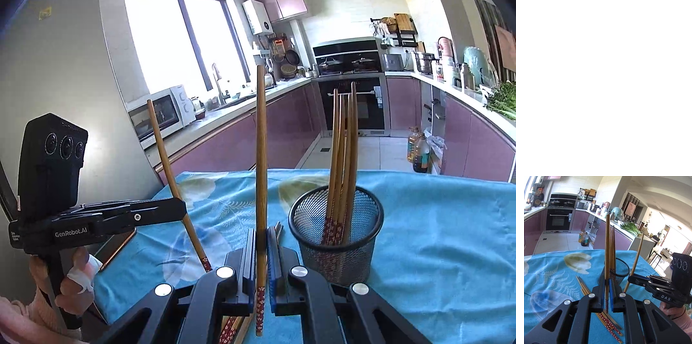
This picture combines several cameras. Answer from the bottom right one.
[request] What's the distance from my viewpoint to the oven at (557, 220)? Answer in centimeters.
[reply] 172.4 centimeters
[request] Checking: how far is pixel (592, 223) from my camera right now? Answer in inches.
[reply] 67.3 inches
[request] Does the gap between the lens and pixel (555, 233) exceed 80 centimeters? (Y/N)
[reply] Y
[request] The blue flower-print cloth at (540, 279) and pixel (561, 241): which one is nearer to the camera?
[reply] the blue flower-print cloth at (540, 279)
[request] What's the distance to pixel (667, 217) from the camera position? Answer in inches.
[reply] 140.1 inches
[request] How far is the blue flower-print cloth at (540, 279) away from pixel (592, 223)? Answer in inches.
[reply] 70.2 inches
